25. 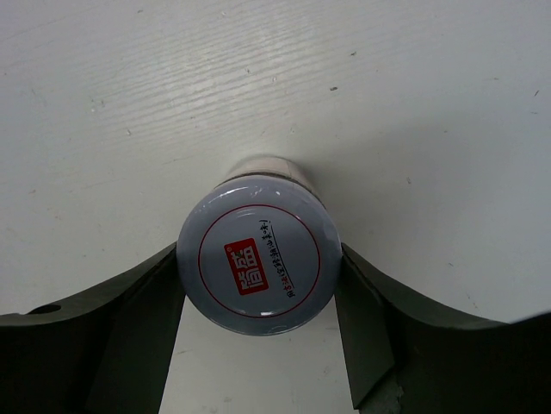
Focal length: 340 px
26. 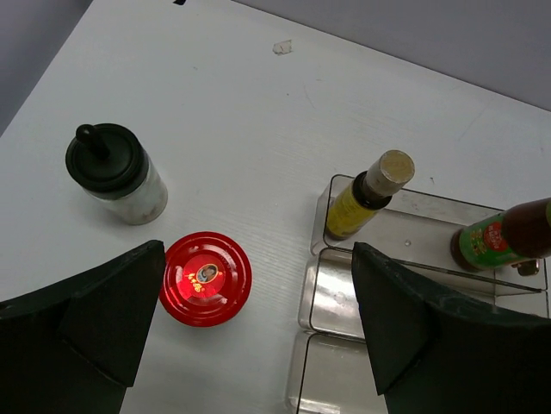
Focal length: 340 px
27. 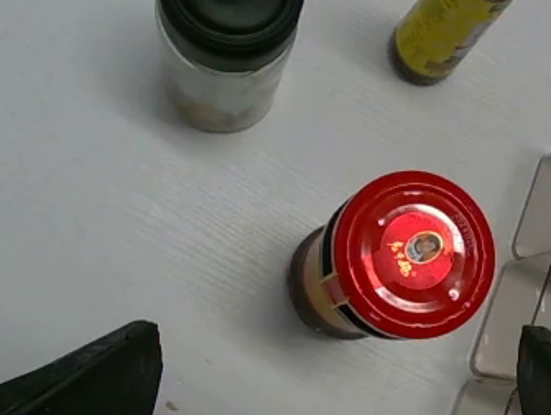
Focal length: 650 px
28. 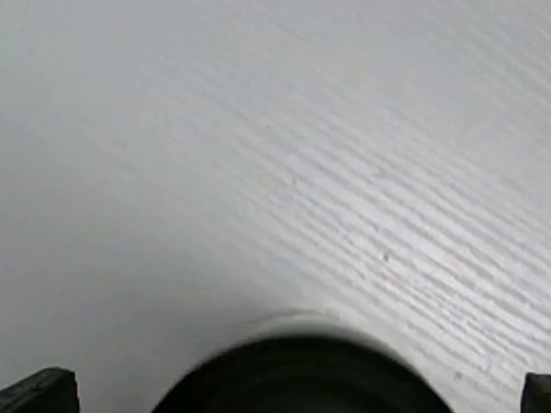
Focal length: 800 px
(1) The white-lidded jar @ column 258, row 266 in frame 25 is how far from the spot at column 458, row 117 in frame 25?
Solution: 15.9 cm
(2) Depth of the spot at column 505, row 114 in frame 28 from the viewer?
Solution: 24.3 cm
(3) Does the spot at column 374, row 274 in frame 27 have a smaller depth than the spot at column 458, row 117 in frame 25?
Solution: no
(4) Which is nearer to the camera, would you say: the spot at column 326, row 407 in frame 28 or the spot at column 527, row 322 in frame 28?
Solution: the spot at column 326, row 407 in frame 28
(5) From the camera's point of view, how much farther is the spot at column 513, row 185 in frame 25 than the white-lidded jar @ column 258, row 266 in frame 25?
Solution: 9.0 cm
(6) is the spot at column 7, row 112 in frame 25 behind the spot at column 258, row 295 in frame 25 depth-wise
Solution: yes
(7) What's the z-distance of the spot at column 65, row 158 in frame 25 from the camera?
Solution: 20.8 cm
